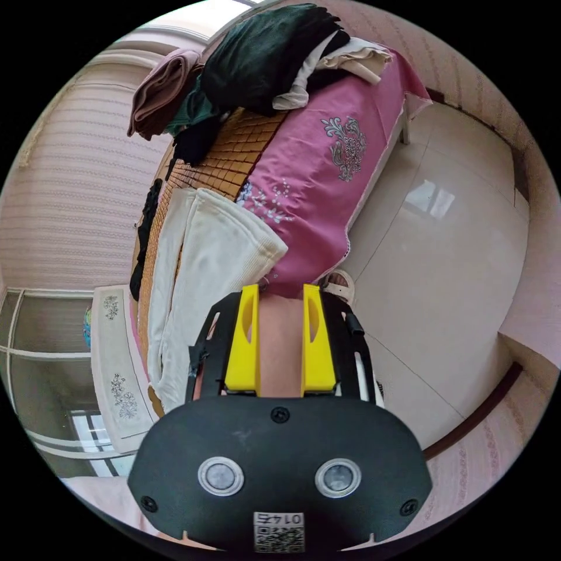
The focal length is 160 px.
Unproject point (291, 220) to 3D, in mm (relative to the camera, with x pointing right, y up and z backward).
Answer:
(16, 108, -257)

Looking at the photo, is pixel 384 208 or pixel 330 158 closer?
pixel 330 158

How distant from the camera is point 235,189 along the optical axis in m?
0.277

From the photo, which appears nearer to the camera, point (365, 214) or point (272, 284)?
point (272, 284)

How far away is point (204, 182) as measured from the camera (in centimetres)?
36.4

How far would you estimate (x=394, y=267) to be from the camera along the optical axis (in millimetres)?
558

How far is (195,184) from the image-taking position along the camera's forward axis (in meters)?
0.403

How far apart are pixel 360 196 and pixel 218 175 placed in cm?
37.3

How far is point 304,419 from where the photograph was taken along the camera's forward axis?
1.64 inches

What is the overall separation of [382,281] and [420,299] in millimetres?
172

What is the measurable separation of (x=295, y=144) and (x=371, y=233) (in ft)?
1.767

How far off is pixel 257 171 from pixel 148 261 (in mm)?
957

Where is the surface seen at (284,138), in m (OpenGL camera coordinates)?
(0.005, 0.255, -0.217)

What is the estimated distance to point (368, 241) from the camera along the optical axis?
62.2cm

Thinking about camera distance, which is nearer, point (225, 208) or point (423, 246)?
point (225, 208)

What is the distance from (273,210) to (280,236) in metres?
0.046

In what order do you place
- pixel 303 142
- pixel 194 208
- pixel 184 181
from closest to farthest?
1. pixel 303 142
2. pixel 194 208
3. pixel 184 181

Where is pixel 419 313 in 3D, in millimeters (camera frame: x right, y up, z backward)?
(531, -107, -489)

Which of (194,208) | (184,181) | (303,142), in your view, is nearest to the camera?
(303,142)

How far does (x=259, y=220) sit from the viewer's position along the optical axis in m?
0.238

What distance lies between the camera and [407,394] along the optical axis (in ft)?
1.551

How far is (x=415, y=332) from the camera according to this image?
0.493 m

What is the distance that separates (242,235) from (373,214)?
2.046 feet
